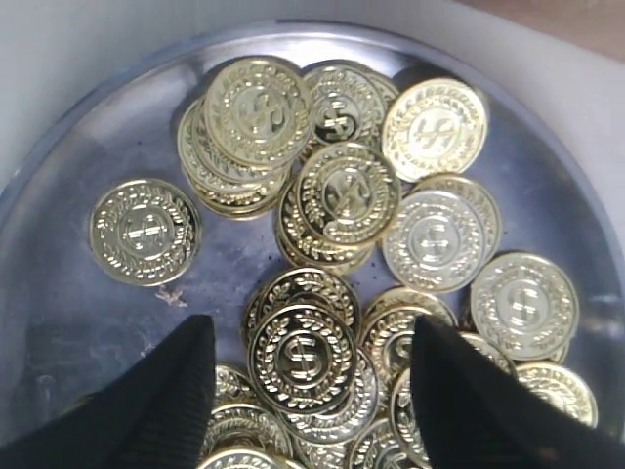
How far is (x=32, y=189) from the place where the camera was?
144mm

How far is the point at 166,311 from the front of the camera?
0.16m

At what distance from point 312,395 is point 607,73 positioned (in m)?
0.15

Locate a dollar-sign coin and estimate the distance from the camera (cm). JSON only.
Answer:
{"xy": [304, 359], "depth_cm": 15.2}

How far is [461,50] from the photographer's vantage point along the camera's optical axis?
16.7cm

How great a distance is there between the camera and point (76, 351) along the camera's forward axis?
0.500 feet

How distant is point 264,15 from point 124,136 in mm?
61

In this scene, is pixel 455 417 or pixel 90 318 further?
pixel 90 318

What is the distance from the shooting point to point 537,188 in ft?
0.52

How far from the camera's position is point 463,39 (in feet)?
0.55

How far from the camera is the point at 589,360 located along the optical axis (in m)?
0.15

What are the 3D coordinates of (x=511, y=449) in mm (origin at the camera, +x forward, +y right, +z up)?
(66, 27, -32)

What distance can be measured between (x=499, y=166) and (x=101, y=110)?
0.13m

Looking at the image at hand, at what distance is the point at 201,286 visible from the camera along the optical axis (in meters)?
0.16

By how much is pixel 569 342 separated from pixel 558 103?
8.1 cm

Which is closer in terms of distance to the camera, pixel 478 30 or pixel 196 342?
pixel 196 342

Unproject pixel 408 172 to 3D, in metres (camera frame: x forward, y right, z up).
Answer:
(0.160, 0.032, 0.014)

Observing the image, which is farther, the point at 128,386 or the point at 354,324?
the point at 354,324

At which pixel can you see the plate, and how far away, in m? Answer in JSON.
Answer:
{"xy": [68, 294], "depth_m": 0.152}
